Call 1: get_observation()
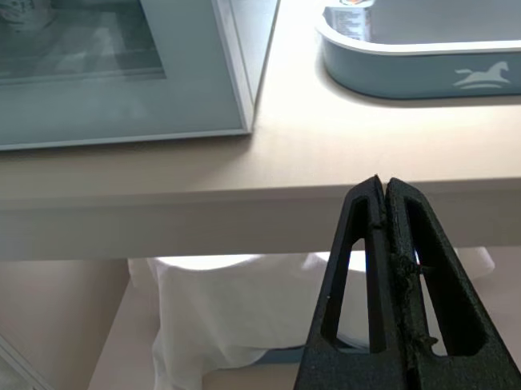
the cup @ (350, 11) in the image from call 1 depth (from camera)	60.4 centimeters
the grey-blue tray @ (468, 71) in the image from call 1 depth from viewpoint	52.6 centimeters
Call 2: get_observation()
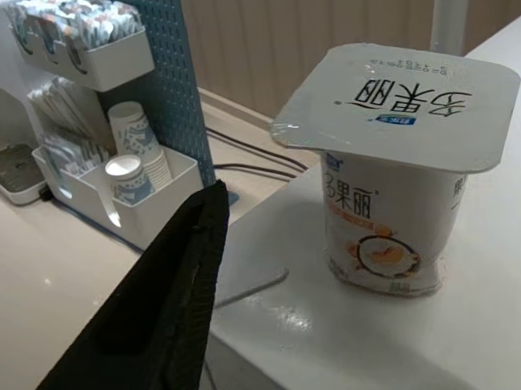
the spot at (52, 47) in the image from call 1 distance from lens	50.6 centimeters
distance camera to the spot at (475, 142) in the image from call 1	49.1 centimeters
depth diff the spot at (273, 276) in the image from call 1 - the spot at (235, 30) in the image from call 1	28.1 centimeters
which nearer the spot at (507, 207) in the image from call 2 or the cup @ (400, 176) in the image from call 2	the cup @ (400, 176) in the image from call 2
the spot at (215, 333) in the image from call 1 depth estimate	85.3 centimeters
